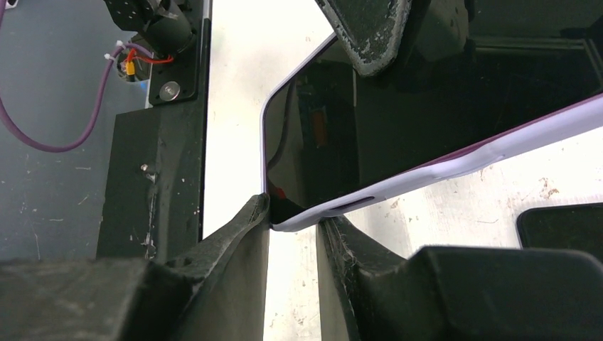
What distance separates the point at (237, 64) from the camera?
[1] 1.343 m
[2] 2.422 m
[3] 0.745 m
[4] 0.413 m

[4]

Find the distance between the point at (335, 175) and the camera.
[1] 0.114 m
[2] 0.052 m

[1]

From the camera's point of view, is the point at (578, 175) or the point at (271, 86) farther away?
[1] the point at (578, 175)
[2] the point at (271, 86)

[2]

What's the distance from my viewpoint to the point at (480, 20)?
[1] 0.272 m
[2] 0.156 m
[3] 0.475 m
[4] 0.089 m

[4]

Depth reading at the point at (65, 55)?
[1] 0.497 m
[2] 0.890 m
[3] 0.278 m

[1]

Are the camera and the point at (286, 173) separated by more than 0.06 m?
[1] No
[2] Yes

[2]

